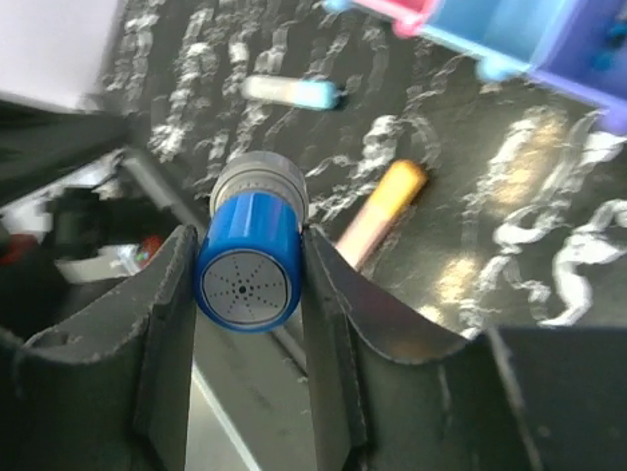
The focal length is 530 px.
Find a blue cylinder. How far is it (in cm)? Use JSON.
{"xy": [249, 260], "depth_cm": 12.3}
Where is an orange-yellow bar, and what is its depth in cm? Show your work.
Location: (404, 179)
Edge pixels: (366, 202), (393, 221)
Span in pixels = sqrt((393 - 366)^2 + (221 - 202)^2) = 33 px
Physical span ≈ 2.6 cm
Distance = focal length * physical span / span in pixels = 530 * 2.6 / 33 = 41.8 cm
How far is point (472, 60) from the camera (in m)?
0.371
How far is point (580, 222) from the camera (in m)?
0.314
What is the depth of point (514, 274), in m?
0.343
